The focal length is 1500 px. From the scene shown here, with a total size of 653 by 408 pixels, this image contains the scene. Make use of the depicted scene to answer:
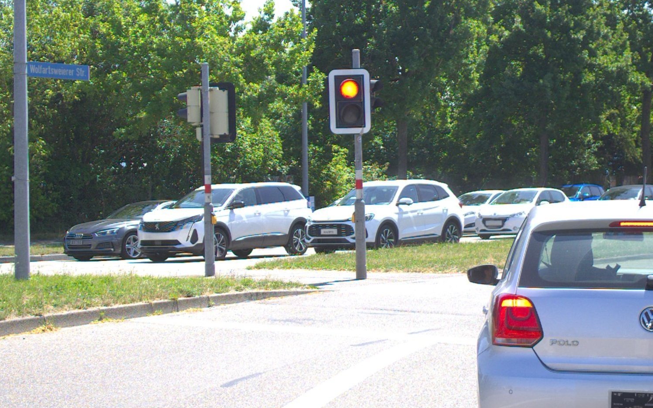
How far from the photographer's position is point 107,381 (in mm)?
11781

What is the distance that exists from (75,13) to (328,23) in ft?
29.3

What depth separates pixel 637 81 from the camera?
58070 mm

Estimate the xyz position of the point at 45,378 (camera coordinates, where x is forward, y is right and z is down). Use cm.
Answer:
(1199, -224, 138)

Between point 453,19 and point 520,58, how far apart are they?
1247 centimetres

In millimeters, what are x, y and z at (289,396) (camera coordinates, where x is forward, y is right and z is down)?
(11024, -271, 1409)

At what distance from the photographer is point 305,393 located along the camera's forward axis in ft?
36.5

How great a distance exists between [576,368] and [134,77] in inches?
1366

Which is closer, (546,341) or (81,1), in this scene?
(546,341)

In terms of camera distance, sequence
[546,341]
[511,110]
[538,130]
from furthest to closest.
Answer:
[538,130] → [511,110] → [546,341]

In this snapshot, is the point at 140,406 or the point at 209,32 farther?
the point at 209,32

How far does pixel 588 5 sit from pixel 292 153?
13.5m

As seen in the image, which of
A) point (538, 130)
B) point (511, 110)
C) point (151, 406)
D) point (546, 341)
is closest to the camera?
point (546, 341)

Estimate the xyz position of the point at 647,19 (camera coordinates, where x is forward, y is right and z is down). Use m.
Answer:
(65.14, 13.95, -7.96)

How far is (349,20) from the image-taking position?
47.6 m

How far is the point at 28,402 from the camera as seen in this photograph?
10.7 meters

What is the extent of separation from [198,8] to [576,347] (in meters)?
35.3

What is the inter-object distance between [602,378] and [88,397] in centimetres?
496

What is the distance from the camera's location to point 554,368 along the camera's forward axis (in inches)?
276

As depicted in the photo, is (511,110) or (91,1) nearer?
(91,1)

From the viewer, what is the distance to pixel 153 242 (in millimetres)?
31699

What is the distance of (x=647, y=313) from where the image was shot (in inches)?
273

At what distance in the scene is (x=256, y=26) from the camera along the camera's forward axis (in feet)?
134
